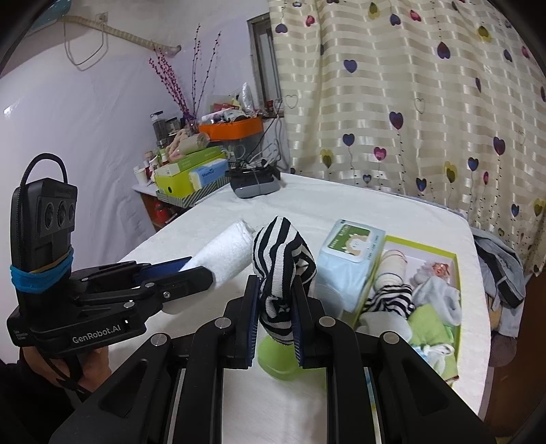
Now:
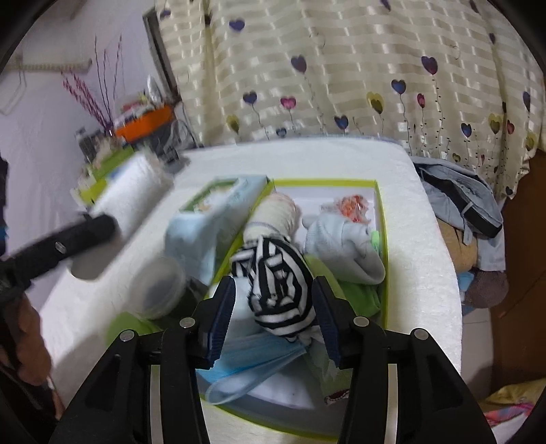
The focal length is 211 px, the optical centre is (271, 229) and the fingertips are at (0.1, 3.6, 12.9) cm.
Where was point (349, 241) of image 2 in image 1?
[449, 298]
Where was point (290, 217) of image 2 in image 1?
[405, 271]
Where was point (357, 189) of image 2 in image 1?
[442, 257]
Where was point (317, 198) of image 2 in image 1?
[413, 257]
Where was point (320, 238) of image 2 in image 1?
[432, 293]
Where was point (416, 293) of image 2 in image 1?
[468, 336]
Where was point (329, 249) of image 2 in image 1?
[437, 301]
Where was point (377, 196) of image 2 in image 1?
[455, 266]
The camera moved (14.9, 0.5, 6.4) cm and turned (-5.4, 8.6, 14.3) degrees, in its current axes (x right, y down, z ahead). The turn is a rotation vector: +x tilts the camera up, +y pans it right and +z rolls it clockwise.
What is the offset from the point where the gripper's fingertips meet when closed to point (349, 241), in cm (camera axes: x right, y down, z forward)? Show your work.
Match in image 1: (449, 298)
Lens distortion: too large to triangulate
Depth by eye ≈ 16.4 cm
Right of the camera ≈ 6.4 cm
Down from the camera ≈ 1.1 cm
Offset = (right, down, depth) − fingertips = (6.4, 1.1, 16.4) − (0.1, 3.6, 12.9) = (6.3, -2.5, 3.5) cm
Between the fingers? no
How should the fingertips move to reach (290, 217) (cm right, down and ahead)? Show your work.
Match in image 1: (405, 271)
Lens distortion: too large to triangulate
Depth by eye ≈ 23.7 cm
Right of the camera = (x − centre x) × depth / focal length = (290 − 271) × 23.7 / 211 = 2.1 cm
Down from the camera = (y − centre y) × depth / focal length = (217 − 229) × 23.7 / 211 = -1.3 cm
Offset = (right, down, depth) − fingertips = (2.1, -1.3, 23.7) − (0.1, 3.6, 12.9) = (2.0, -4.9, 10.8) cm
Between the fingers? no
